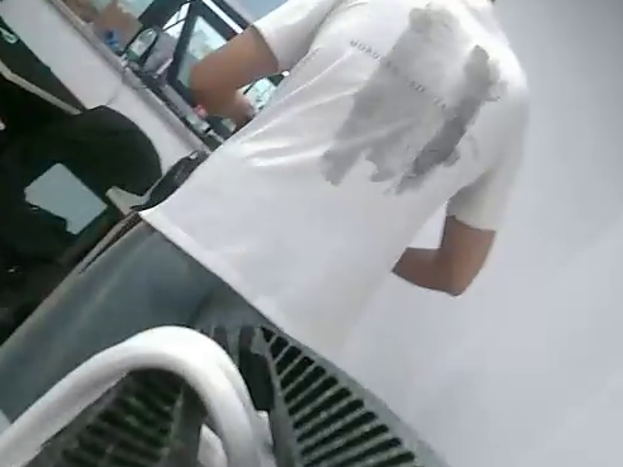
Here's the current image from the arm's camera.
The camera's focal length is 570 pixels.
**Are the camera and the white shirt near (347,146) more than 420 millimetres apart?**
yes

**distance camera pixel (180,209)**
From where the picture was taken, pixel (180,209) is about 909 millimetres away.

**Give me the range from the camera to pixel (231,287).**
The z-distance from the camera to pixel (231,287) is 908 millimetres.

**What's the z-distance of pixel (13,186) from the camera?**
Seen from the camera, pixel (13,186) lies at a depth of 1761 millimetres.

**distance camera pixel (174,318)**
The camera's distance to pixel (174,318) comes out to 915 millimetres.

